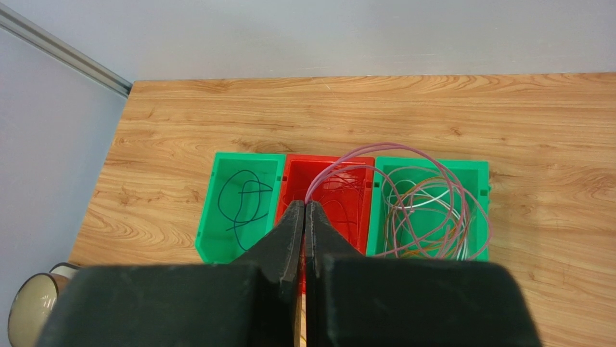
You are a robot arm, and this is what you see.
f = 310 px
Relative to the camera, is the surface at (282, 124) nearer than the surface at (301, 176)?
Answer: No.
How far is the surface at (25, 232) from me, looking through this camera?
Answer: About 0.623 m.
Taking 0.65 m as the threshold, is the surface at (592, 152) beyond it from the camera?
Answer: No.
